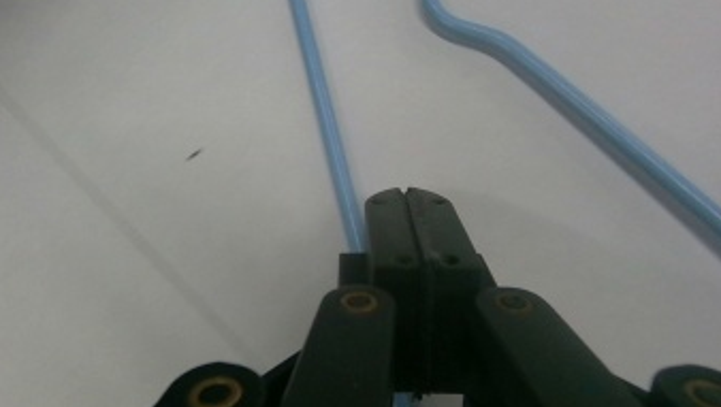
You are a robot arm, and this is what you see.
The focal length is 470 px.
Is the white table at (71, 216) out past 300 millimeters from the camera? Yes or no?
no

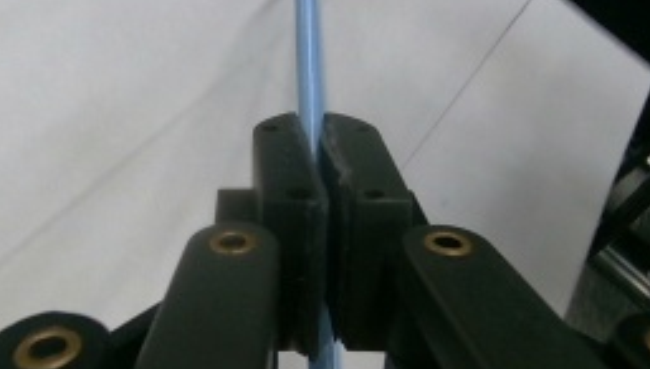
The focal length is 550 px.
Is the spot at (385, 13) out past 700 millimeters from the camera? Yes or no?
no

